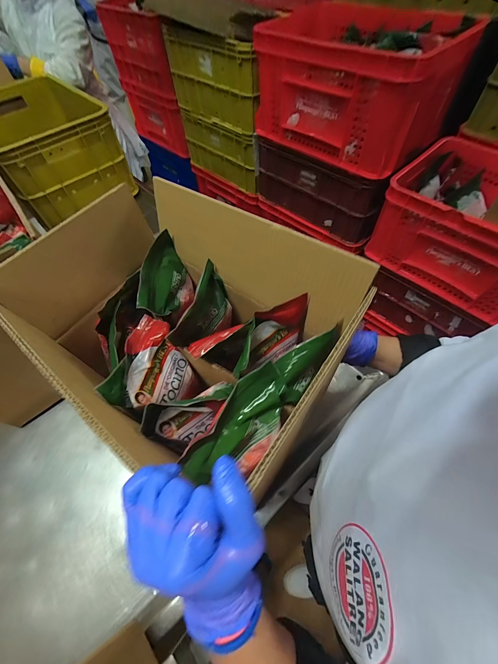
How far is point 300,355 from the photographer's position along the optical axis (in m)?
0.359

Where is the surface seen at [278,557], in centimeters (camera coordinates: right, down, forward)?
(11.3, 87.5, 101.5)

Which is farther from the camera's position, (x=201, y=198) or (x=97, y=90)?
(x=97, y=90)

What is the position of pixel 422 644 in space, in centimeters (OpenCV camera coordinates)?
(8.9, 16.1, 13.4)

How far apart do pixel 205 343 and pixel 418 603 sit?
32.4 centimetres

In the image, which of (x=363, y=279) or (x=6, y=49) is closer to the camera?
(x=363, y=279)

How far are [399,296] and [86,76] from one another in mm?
1515

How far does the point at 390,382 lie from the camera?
0.994ft

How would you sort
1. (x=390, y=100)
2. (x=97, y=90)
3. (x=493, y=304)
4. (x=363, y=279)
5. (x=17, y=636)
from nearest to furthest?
(x=363, y=279)
(x=17, y=636)
(x=390, y=100)
(x=493, y=304)
(x=97, y=90)

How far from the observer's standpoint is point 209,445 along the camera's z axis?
303 millimetres

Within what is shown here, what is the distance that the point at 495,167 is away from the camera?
900mm

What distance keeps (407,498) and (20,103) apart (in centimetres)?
153.1

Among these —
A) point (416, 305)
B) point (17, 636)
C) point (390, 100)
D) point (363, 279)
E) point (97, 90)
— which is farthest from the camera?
point (97, 90)

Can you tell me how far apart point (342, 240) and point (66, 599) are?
117.0 cm

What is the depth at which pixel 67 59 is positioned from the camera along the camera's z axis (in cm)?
102.3

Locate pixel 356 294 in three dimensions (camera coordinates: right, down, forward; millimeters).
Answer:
(138, -46, 352)

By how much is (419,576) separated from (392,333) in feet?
3.607

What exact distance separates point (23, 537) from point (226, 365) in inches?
19.40

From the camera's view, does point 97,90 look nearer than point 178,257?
No

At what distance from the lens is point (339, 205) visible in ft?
3.160

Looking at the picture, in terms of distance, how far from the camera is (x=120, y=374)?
1.165 feet

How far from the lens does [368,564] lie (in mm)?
183

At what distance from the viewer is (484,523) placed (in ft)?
0.452
